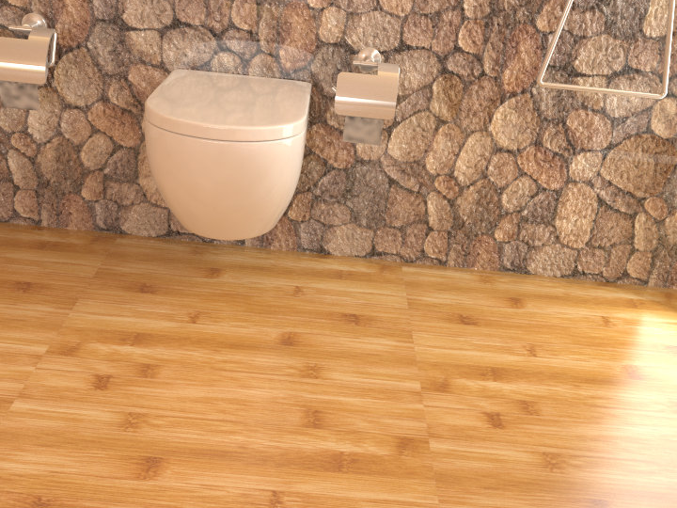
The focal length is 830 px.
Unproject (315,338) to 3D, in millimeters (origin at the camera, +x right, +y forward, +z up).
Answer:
(-56, 2007, -203)

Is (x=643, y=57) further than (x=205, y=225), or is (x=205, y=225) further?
(x=643, y=57)

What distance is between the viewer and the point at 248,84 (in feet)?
6.97

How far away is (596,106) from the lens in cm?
225

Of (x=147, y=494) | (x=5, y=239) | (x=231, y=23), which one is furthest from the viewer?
(x=5, y=239)

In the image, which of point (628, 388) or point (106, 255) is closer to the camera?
point (628, 388)

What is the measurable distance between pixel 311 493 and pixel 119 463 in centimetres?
35

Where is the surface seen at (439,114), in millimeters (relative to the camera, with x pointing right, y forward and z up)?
(272, 2260, 376)

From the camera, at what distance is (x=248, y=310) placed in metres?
2.09

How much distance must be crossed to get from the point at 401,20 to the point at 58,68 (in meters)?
0.92

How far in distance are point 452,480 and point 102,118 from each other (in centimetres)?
136

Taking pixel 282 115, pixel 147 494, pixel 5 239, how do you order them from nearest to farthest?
pixel 147 494 → pixel 282 115 → pixel 5 239

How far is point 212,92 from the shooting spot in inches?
78.9

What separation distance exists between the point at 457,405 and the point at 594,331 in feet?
1.91

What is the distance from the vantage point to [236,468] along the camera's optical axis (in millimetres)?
1533

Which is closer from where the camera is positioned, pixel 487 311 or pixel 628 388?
pixel 628 388

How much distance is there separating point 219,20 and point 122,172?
510mm

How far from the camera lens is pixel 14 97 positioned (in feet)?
6.90

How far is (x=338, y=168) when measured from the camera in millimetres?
2322

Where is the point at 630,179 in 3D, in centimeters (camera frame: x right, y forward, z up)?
(81, 233, 21)

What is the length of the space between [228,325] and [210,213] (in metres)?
0.28

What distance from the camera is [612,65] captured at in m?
2.21

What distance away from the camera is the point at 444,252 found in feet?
7.95
